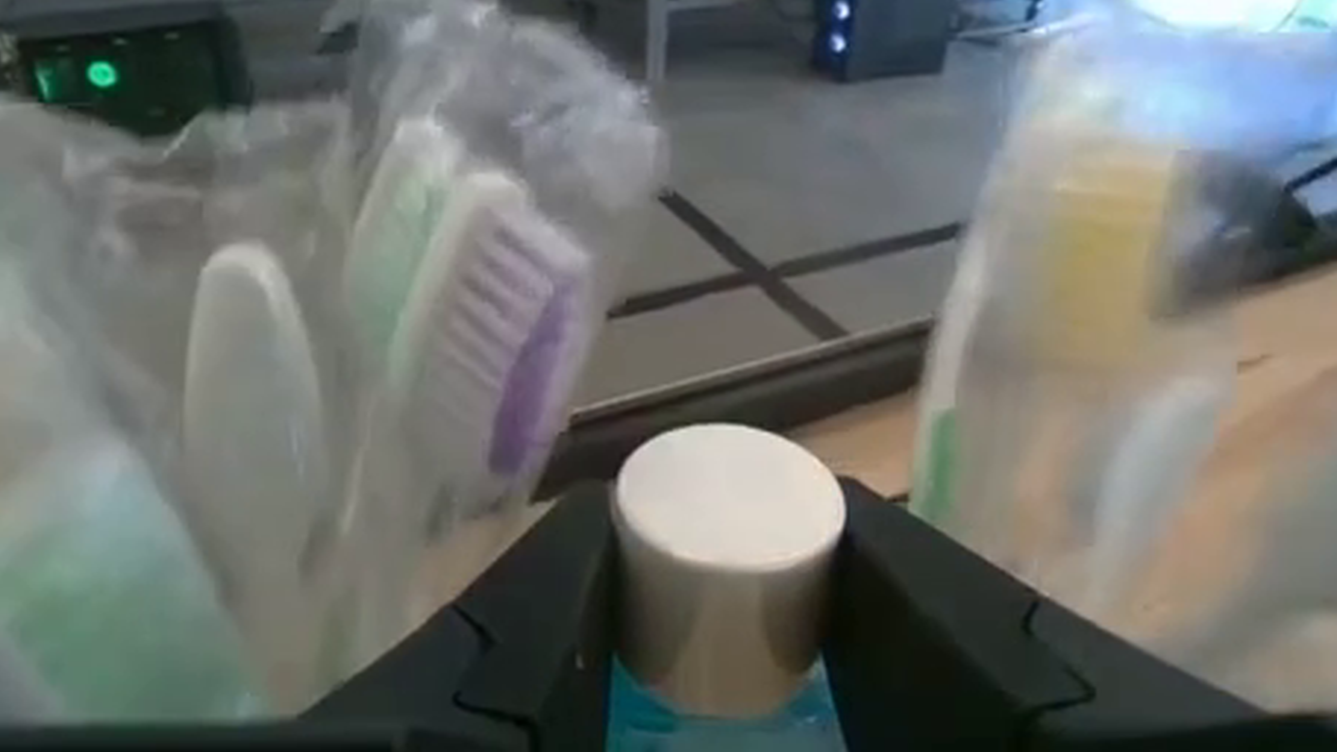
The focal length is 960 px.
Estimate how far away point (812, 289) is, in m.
2.296
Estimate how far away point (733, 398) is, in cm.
36.8
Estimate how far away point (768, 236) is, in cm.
253.0
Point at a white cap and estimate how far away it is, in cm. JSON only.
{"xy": [727, 497], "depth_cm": 9.4}
